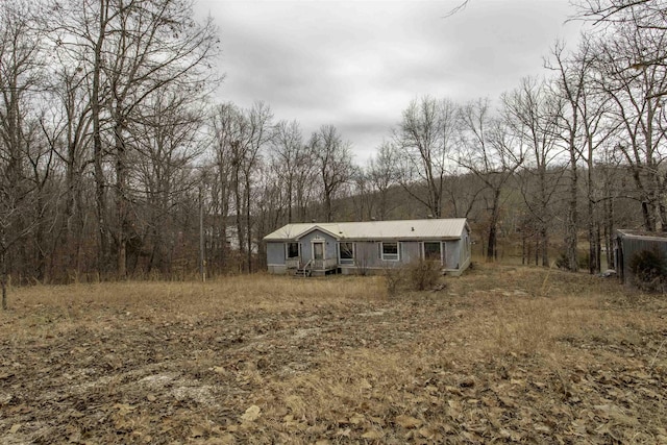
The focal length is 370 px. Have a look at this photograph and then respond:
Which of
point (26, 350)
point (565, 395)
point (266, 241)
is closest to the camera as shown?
point (565, 395)

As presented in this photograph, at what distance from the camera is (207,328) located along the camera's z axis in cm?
720

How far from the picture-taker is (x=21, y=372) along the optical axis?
184 inches

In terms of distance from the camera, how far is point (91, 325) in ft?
23.1

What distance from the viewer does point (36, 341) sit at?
19.7 ft

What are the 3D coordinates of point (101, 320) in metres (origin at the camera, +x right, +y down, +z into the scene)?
(-4.83, 2.04, 7.63)

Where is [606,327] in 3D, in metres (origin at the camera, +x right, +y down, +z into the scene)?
(4.97, 1.92, 6.68)

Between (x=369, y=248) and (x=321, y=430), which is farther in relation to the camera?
(x=369, y=248)

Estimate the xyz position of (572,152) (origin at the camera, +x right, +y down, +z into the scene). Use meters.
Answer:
(14.83, -4.33, 22.69)

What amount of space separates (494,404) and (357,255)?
67.1 feet

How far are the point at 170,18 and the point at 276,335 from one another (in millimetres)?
12494

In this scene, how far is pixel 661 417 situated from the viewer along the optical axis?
319cm

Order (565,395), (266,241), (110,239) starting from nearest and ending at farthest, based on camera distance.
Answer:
(565,395) < (110,239) < (266,241)

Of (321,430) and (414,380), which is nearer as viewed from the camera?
(321,430)

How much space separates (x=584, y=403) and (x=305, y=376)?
9.58 ft

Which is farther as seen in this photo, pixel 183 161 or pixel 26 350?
pixel 183 161

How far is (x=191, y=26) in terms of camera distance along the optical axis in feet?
44.3

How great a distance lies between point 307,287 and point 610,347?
10180 millimetres

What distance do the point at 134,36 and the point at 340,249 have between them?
53.0 ft

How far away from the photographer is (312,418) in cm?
340

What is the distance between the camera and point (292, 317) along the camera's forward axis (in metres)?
8.58

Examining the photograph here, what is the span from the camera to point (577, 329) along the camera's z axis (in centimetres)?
652

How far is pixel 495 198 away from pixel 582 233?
22.3 feet
